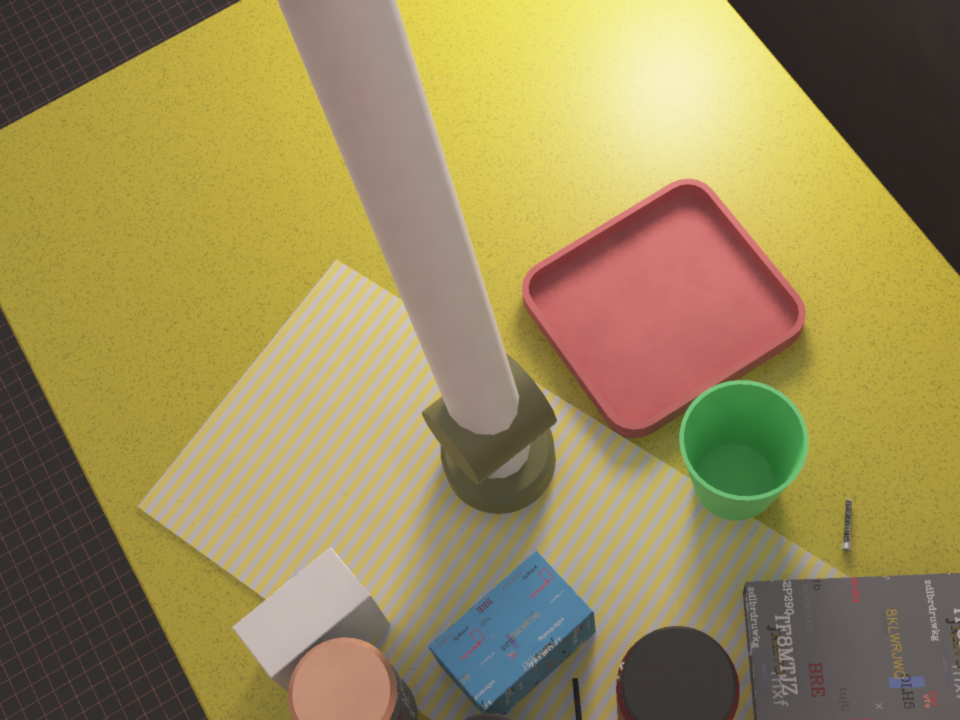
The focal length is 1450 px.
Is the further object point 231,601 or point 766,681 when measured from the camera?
point 231,601

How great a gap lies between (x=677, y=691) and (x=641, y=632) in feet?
0.518

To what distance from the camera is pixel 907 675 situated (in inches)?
39.85

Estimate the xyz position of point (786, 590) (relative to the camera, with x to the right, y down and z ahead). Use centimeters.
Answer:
(22.1, 16.6, 104.3)

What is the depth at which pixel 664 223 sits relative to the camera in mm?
1200

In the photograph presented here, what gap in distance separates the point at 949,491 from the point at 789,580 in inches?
5.93

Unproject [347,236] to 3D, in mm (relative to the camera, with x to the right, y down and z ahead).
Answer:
(-112, -105, 1227)

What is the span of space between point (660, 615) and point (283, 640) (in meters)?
0.280

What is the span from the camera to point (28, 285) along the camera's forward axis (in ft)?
4.063

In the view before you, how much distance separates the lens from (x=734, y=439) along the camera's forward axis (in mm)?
1110

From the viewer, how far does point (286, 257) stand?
1.225m

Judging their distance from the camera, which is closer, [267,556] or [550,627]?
[550,627]

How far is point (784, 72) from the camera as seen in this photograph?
125.0 cm

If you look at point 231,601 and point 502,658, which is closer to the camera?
point 502,658

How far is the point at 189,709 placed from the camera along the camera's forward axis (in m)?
1.883

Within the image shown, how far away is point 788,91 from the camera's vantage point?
1.242 m

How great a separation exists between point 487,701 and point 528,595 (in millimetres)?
79
